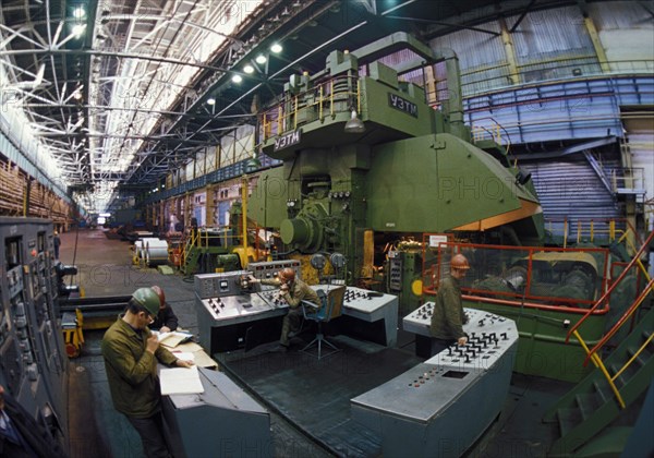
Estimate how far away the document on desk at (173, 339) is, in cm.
332.4
